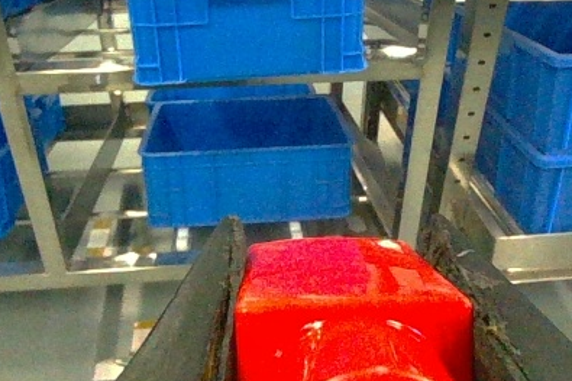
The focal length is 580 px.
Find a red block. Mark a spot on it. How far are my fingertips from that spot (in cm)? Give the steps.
Where the fingertips would meet: pixel (332, 240), depth ≈ 10.1 cm
Red block: pixel (355, 336), depth ≈ 7.3 cm
Ahead = object depth − fingertip depth = 7.3 − 10.1 = -2.8 cm
Right of the fingertips ≈ 0.0 cm
Down from the fingertips ≈ 0.6 cm
Straight-line distance = √(ahead² + right² + down²) = √((-2.8)² + 0.0² + 0.6²) = 2.9 cm
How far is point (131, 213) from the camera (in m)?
1.578
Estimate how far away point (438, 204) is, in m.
1.108
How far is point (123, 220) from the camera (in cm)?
156.0
